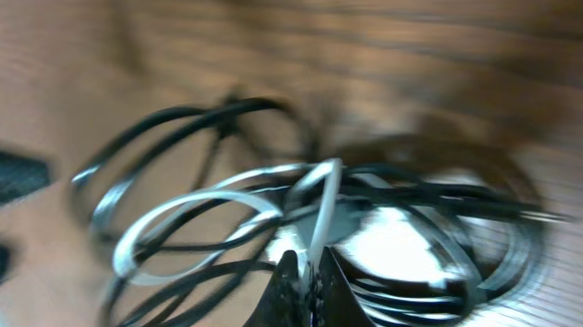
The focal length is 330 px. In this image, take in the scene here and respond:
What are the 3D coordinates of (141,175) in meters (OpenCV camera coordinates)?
(-0.114, 0.009, 0.249)

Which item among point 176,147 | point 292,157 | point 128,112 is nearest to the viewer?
point 292,157

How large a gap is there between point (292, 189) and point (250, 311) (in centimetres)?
9.1

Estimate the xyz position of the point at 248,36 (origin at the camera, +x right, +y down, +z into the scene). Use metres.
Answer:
(-0.022, -0.065, 0.168)

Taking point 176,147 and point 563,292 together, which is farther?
point 176,147

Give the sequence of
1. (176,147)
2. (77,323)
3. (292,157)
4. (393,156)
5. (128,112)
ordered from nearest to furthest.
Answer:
(393,156)
(292,157)
(176,147)
(128,112)
(77,323)

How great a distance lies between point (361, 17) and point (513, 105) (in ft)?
0.219

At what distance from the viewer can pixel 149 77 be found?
220 mm

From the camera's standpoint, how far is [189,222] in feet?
0.734

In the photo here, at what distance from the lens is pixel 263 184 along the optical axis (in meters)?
0.174

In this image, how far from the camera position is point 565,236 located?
0.109 metres

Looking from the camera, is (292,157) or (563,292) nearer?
(563,292)

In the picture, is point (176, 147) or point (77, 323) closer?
point (176, 147)

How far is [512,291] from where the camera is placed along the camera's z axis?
0.400 ft

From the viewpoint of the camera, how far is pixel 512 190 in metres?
0.115

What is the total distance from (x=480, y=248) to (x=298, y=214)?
0.075m

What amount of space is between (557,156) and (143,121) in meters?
0.233

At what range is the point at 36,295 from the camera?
460mm

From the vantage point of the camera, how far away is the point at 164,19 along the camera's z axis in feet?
0.659

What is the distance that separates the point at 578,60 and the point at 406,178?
67 millimetres

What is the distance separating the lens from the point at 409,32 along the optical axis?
0.409ft

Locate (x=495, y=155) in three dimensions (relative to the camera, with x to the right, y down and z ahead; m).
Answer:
(0.074, -0.003, 0.116)

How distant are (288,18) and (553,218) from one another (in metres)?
0.134
